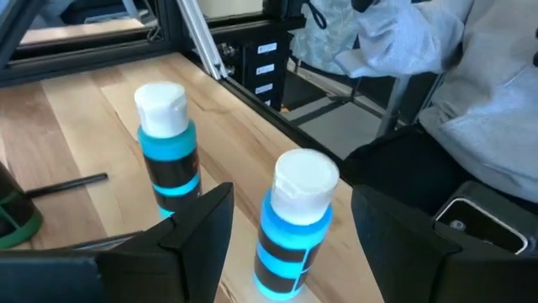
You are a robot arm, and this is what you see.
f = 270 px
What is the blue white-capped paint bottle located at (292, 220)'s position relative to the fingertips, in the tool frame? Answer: 1 mm left, 12 mm down, 5 mm forward
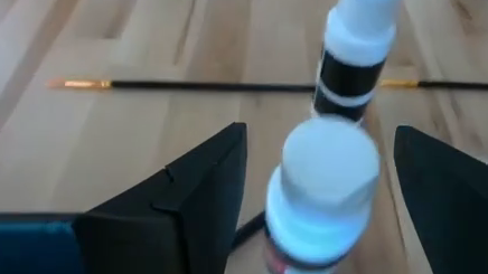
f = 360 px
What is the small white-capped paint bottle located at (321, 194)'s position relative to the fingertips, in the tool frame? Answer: 2 mm left, 2 mm down, 20 mm back
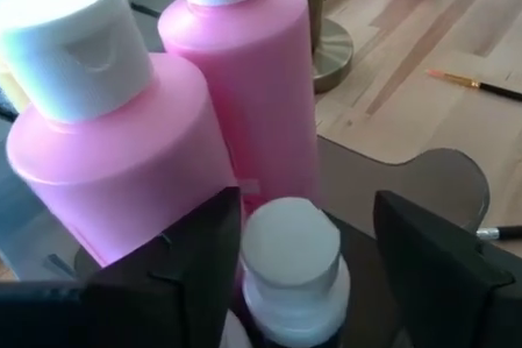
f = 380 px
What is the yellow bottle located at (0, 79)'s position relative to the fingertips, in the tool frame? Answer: 98 mm left, 35 mm up, 23 mm forward
